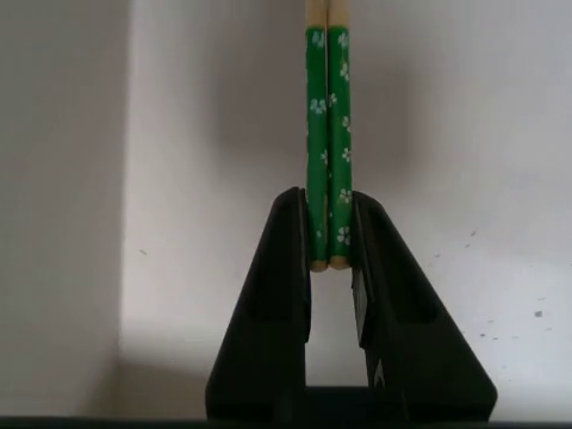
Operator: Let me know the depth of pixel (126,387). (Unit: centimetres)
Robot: Its depth is about 22.5 centimetres.
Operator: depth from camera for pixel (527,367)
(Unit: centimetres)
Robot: Looks like 19.2 centimetres.
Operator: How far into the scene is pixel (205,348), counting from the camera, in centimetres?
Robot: It's about 21.1 centimetres away.
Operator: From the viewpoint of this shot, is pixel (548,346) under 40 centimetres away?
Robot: yes
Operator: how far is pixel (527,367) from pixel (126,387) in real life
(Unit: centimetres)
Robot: 21.9 centimetres
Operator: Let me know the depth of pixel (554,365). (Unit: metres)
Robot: Pixel (554,365) sits about 0.190 metres away.
